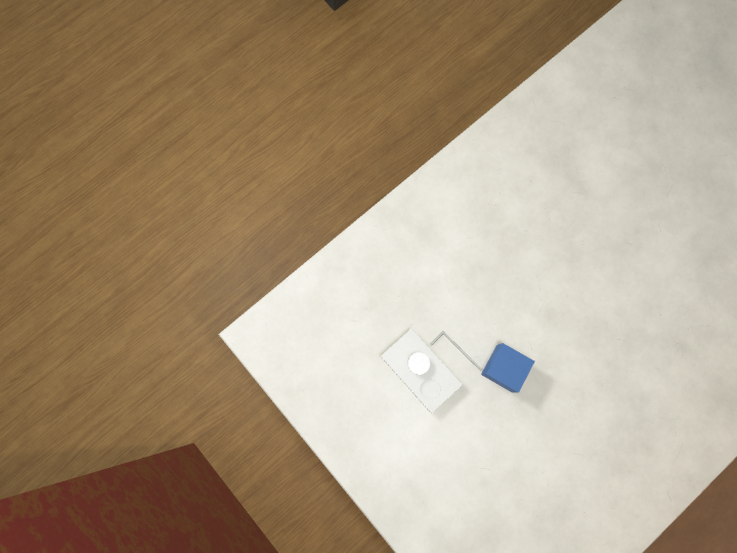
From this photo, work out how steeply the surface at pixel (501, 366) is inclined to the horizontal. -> 0°
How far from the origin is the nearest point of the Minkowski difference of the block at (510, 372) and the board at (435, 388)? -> 3.1 centimeters
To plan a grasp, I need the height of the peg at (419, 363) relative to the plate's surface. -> 1.1 centimeters
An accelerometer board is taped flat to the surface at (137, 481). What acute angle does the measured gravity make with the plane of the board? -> 0°
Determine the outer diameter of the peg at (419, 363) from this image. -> 2.8 centimeters
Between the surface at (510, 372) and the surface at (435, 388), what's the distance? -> 9.9 centimeters
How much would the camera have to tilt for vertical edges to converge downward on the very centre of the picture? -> 12°
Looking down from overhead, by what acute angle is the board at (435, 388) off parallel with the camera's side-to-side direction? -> 48°
